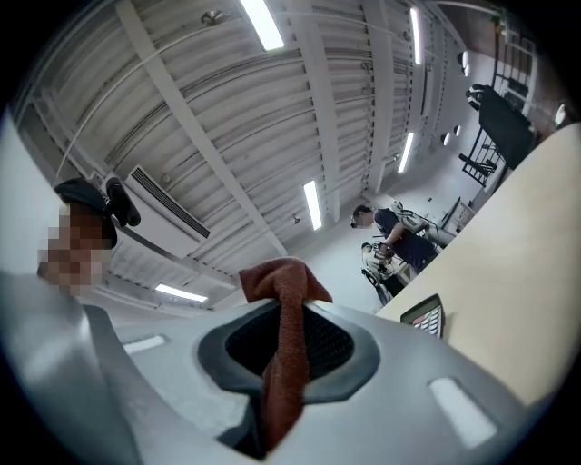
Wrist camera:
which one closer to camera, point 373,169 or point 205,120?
point 205,120
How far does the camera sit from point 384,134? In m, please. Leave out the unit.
2.34
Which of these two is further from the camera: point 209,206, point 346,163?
point 346,163
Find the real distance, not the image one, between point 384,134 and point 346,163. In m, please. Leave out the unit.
1.14
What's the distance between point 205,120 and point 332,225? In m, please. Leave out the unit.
3.65
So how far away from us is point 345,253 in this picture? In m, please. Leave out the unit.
3.38
